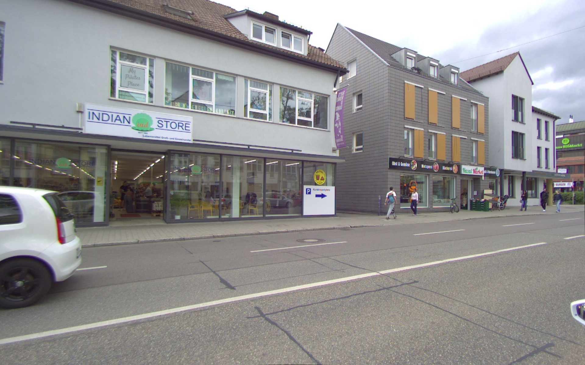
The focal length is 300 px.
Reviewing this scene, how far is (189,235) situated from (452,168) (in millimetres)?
19748

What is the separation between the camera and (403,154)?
1931 cm

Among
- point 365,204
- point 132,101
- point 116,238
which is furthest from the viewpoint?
point 365,204

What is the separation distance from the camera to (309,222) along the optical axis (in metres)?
12.6

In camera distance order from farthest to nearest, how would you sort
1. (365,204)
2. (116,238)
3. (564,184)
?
(564,184), (365,204), (116,238)

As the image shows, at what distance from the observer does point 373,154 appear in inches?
769

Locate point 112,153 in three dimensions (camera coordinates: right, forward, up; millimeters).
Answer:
(-9586, 15794, 1564)

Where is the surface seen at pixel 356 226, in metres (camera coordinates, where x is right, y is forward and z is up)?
(2.49, 12.20, -1.64)

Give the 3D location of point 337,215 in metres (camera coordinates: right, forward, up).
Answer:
(2.30, 16.07, -1.59)

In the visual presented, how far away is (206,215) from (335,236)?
262 inches

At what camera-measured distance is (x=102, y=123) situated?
10322 mm

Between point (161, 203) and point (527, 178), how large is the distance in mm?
38907

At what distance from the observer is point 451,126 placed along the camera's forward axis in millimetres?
22161

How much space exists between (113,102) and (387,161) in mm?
14459

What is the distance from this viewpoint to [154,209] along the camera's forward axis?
52.0 ft

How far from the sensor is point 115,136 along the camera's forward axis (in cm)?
1037

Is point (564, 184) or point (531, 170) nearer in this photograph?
point (531, 170)

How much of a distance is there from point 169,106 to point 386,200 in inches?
459

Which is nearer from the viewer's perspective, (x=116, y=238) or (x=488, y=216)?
(x=116, y=238)

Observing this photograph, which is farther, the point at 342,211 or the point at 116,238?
the point at 342,211

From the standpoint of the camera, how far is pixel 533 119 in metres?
35.0

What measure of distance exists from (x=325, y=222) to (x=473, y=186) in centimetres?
1745

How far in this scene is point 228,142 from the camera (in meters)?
13.6
